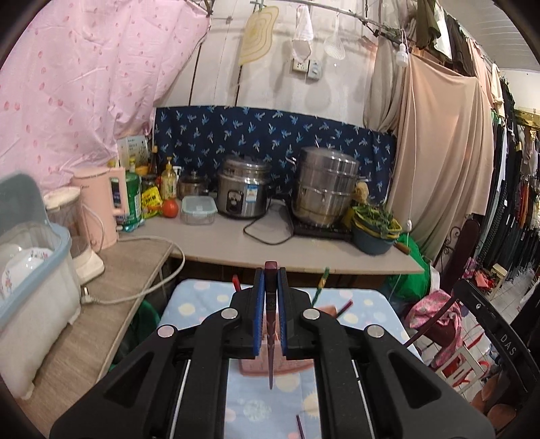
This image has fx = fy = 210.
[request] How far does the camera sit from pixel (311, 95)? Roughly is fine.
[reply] 107cm, roughly.
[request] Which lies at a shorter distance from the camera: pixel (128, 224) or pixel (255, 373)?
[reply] I'd say pixel (255, 373).
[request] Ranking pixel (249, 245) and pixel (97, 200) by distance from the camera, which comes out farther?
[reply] Pixel (249, 245), it's more distant.
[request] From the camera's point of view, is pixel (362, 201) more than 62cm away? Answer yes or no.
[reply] Yes.
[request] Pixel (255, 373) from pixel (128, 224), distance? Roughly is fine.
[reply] Approximately 67cm.
